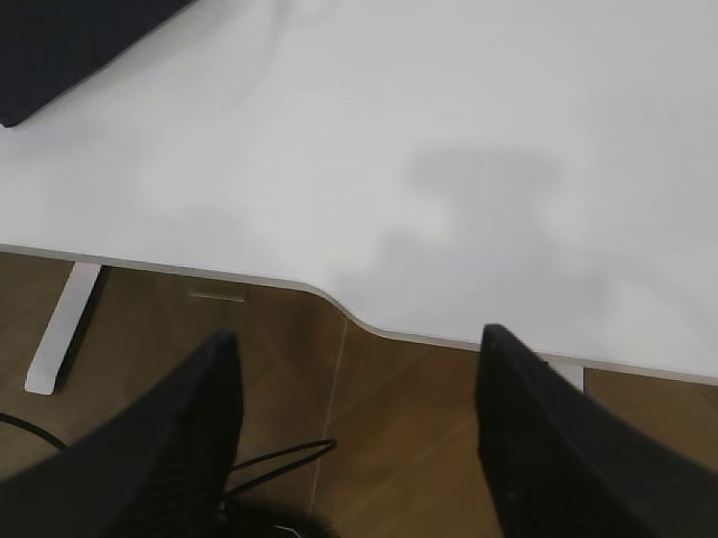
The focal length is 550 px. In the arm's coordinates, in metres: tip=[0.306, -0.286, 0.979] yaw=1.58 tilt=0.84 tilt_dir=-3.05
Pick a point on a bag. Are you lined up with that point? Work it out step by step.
Bag: pixel (68, 44)
Going straight down, the gripper lands at: (396, 475)
Gap right in the image ≈ -0.234 m
Gap up in the image ≈ 0.297 m
Image right, in the arm's axes = (cos(yaw), sin(yaw)) = (cos(1.58), sin(1.58)) = (-0.009, 1.000)
Image up, in the arm's axes = (-sin(yaw), cos(yaw)) = (-1.000, -0.009)
Move = gap right × image right + gap up × image up = -0.234 × (-0.009, 1.000) + 0.297 × (-1.000, -0.009) = (-0.295, -0.237) m
New position = tip + move = (0.306, -0.286) + (-0.295, -0.237) = (0.011, -0.523) m
Distance to move = √((-0.295)² + (-0.237)²) = 0.378 m
Lined up (within 0.02 m)? 0.378 ≥ 0.02, so no
